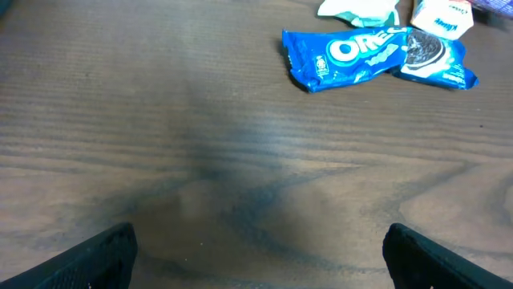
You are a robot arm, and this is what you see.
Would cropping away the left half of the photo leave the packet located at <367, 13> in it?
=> yes
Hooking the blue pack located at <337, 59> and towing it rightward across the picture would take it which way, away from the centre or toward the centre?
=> away from the centre
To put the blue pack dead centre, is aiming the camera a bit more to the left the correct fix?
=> no
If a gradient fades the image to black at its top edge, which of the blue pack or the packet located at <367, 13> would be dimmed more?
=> the packet
